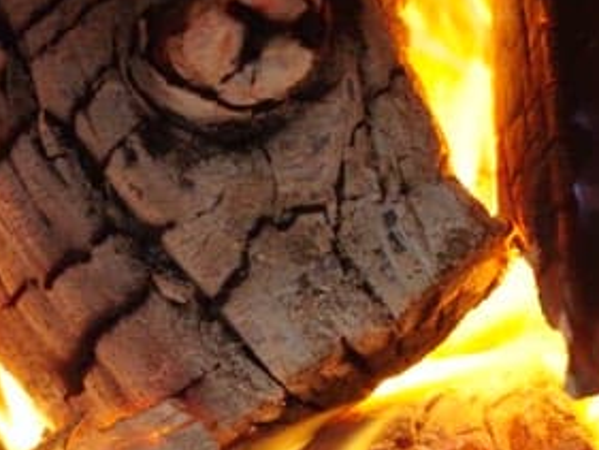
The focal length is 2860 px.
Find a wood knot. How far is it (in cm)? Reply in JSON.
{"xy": [235, 52], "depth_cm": 99.2}
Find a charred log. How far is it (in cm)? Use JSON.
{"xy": [597, 101], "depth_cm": 100.5}
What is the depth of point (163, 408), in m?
1.022
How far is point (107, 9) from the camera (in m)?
1.007
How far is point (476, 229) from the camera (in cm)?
102.2
